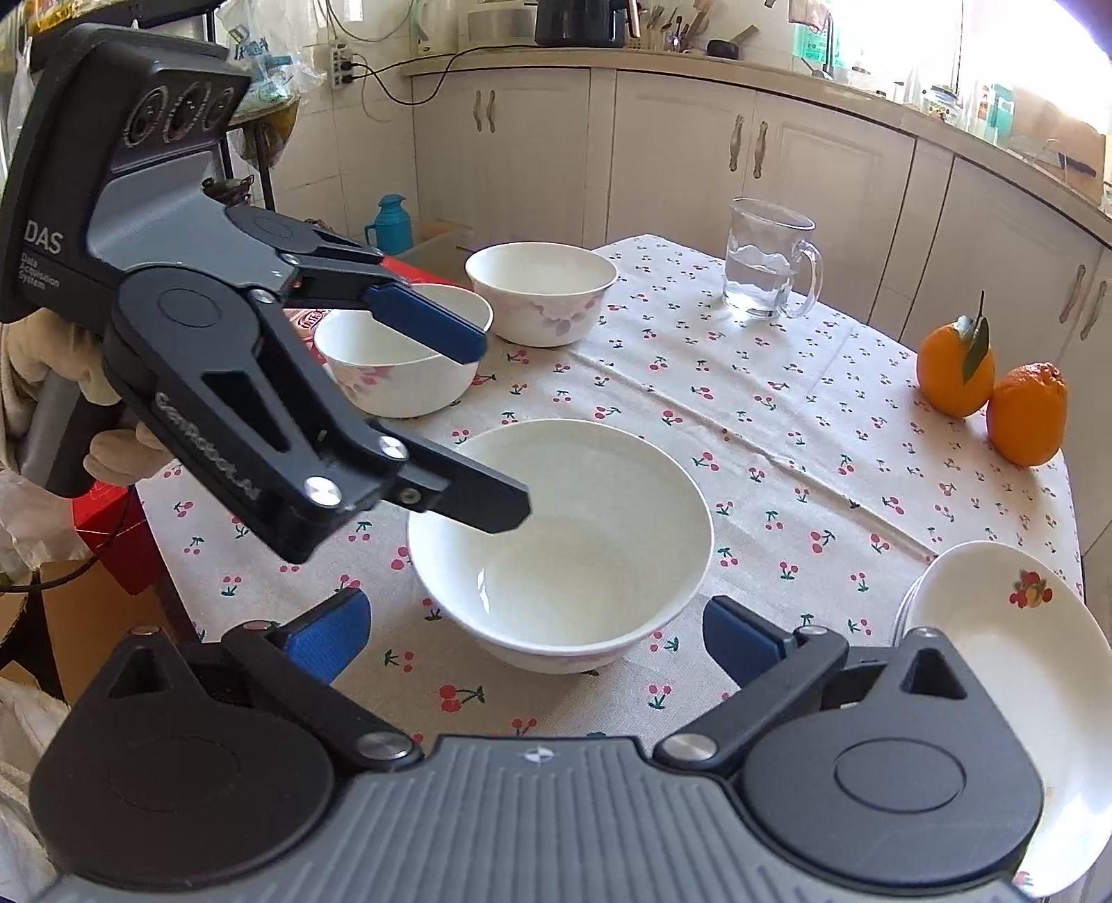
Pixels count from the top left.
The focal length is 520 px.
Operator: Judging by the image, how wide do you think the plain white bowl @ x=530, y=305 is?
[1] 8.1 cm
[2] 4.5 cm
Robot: [1]
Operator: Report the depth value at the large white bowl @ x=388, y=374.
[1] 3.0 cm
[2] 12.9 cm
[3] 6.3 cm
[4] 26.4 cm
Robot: [4]
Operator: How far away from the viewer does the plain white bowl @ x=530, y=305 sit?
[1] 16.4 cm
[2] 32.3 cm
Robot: [2]
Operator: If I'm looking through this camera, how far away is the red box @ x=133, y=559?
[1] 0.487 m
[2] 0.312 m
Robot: [2]
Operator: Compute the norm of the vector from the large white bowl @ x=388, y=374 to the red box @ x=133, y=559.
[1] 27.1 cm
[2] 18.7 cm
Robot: [1]
